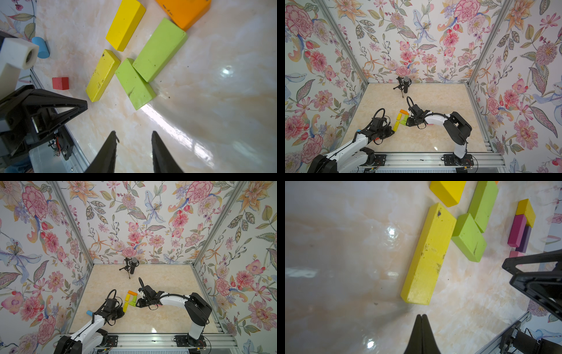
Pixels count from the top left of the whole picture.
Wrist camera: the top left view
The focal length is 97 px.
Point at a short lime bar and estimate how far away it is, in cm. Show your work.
Pixel: (135, 83)
Edges: (120, 64), (146, 103)
Size in pixels = √((146 - 120)² + (103 - 64)²) = 47 px
Actual size ≈ 6.0 cm
Distance = focal length × actual size / size in pixels = 97 × 6.0 / 47 = 12.4 cm
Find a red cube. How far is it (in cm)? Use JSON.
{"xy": [60, 83], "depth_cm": 24.1}
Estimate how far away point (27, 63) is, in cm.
13.1
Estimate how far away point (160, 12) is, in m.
0.115
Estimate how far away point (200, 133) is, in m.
0.103
